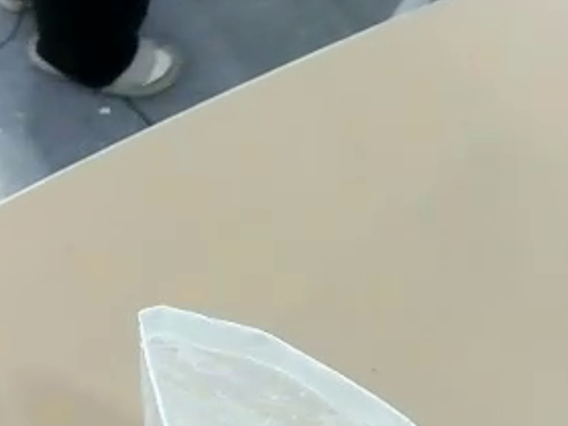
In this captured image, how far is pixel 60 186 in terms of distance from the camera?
436 mm

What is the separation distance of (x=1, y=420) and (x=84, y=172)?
0.159m

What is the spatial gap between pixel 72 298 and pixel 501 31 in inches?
15.33

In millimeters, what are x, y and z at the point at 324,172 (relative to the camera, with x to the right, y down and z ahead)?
(27, -27, 484)

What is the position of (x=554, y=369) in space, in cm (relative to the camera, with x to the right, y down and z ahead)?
(18.9, 10.2, 48.0)

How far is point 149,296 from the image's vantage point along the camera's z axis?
0.427 metres

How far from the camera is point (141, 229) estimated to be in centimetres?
44.0

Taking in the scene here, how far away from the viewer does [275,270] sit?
1.484ft

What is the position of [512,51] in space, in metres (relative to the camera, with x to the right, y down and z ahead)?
(0.182, -0.130, 0.564)

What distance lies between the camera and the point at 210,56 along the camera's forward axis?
1.565 metres

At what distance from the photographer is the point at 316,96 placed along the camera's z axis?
1.651 ft

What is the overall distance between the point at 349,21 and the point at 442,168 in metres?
1.266

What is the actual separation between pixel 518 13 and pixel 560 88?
0.072 m

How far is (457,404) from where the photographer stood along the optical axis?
1.482 feet

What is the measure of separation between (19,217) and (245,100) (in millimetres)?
166

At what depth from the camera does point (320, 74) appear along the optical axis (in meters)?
0.510

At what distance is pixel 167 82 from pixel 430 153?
1.068 metres

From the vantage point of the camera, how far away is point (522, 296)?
1.611 feet
